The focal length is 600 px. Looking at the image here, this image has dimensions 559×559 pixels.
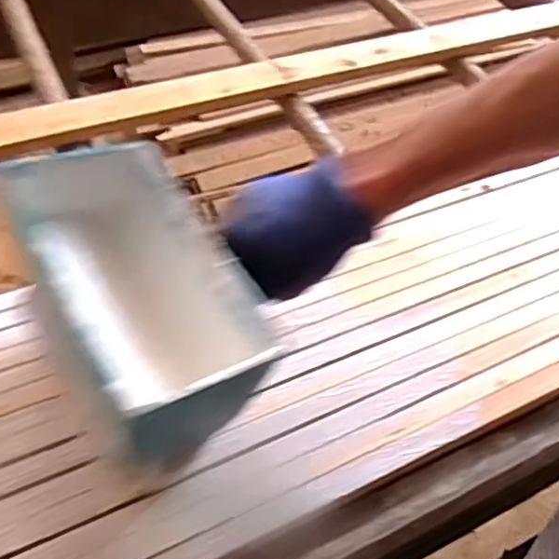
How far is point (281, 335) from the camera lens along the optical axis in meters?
0.503

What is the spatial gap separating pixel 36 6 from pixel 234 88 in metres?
0.477

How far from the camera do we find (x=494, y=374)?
49.5cm

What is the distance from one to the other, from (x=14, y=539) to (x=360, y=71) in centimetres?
73.3

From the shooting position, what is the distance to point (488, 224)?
0.614 m

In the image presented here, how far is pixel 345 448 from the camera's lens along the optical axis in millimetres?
444

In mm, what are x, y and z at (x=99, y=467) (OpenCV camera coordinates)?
(-126, 132, 424)

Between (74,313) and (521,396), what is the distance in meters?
0.356

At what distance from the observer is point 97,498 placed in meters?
0.411

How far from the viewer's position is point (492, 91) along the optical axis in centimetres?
37.7

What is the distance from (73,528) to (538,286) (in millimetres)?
447

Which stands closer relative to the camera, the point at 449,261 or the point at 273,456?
the point at 273,456

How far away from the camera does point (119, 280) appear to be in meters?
0.394

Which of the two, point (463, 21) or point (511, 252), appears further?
point (463, 21)

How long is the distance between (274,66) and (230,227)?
54.6 centimetres

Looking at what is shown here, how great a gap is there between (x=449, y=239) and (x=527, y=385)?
16.7cm

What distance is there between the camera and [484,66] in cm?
93.9

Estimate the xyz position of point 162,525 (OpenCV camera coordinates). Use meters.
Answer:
(-0.078, 0.164, 0.402)

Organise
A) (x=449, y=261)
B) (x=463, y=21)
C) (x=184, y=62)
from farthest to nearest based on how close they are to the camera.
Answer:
(x=184, y=62)
(x=463, y=21)
(x=449, y=261)

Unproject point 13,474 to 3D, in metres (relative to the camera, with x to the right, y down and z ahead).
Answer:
(-0.183, 0.135, 0.418)

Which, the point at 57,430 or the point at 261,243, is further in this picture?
the point at 57,430

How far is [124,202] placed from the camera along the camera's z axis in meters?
0.423

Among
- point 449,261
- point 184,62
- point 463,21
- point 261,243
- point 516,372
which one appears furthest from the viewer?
point 184,62
